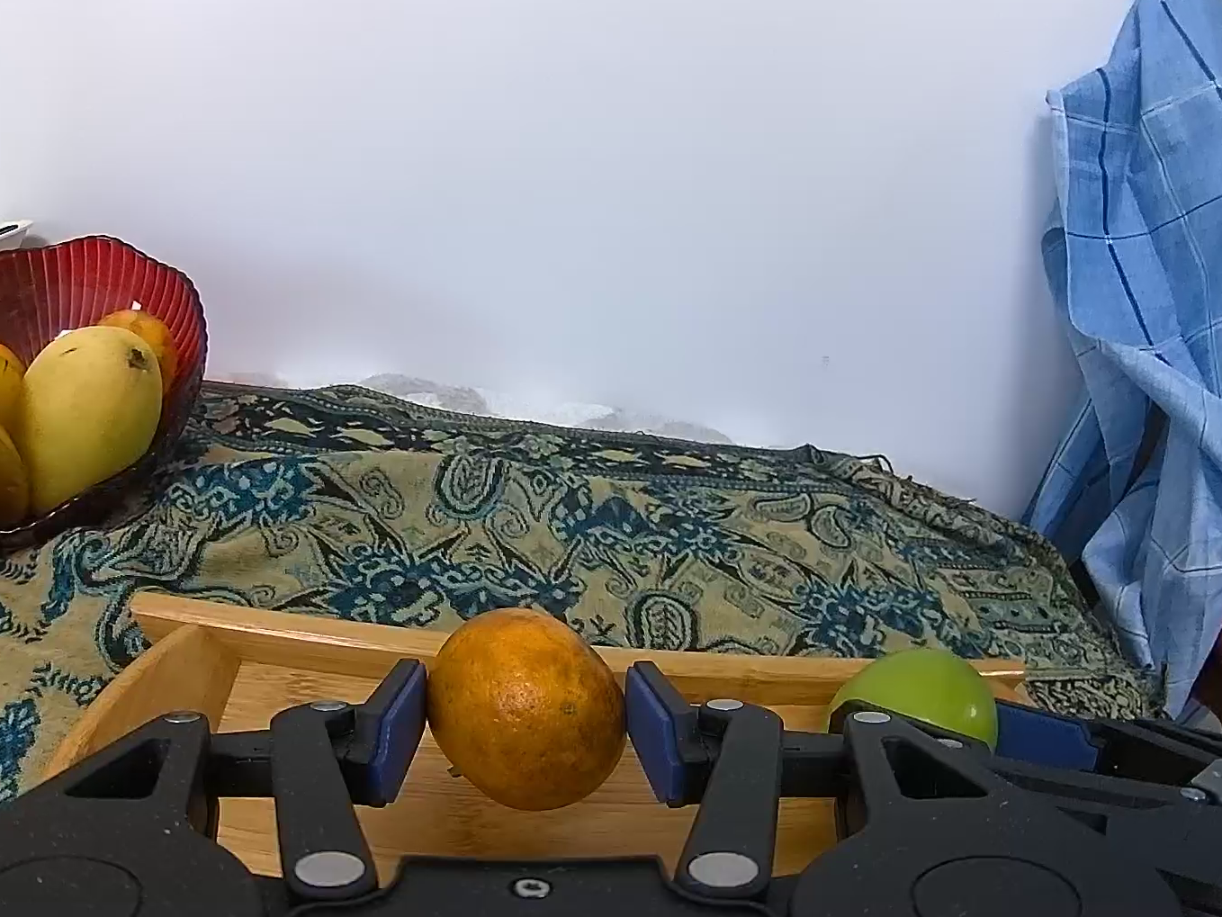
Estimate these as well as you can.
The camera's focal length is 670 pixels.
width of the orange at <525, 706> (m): 0.05
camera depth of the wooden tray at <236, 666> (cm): 22
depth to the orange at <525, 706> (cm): 14
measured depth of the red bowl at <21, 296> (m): 0.33
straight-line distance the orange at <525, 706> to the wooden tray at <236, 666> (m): 0.13
